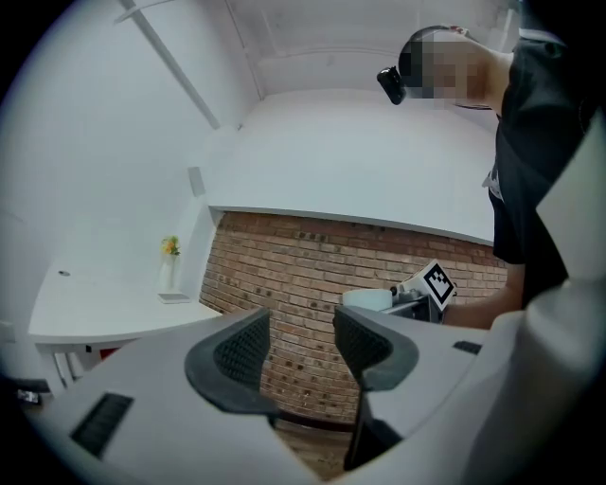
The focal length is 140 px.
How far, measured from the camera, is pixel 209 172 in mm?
896

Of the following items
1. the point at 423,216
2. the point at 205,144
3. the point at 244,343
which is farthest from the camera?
the point at 205,144

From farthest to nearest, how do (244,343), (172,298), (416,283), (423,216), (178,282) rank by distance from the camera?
(178,282) > (423,216) > (172,298) > (416,283) > (244,343)

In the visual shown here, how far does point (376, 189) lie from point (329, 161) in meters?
0.35

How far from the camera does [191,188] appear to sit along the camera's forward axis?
0.89 m

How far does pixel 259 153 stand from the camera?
3.222 feet

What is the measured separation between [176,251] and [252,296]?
55.7cm

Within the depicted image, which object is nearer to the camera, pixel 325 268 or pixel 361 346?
pixel 361 346

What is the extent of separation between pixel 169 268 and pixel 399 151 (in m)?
1.71

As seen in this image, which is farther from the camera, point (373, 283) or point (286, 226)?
point (286, 226)

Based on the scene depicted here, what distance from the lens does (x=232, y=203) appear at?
902 millimetres

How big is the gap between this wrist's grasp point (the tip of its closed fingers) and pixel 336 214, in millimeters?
708

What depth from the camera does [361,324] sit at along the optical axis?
6.4 centimetres

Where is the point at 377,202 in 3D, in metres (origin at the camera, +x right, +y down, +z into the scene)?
(0.420, -0.220, 0.730)

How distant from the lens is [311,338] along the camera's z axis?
71.9 cm

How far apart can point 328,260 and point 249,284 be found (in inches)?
20.47

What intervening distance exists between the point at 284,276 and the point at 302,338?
0.38 meters

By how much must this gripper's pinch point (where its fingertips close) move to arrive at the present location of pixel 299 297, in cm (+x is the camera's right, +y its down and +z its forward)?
(-2.1, 27.2, 68.3)

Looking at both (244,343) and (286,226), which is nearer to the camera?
(244,343)

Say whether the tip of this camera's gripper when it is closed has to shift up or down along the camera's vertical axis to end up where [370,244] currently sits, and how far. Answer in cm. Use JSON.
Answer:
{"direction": "up", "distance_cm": 3.5}

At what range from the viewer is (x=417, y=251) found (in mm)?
729

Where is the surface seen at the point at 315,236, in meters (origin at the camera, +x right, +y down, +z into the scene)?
(0.085, -0.033, 0.873)

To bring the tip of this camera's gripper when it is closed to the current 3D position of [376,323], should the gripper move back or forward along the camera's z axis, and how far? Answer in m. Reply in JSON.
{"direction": "back", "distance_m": 0.051}

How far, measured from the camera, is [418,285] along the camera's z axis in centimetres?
17.2

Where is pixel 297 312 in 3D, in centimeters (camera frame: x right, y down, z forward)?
(-2.4, 40.6, 77.4)

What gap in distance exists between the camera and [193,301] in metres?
0.69

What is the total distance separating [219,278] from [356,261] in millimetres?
925
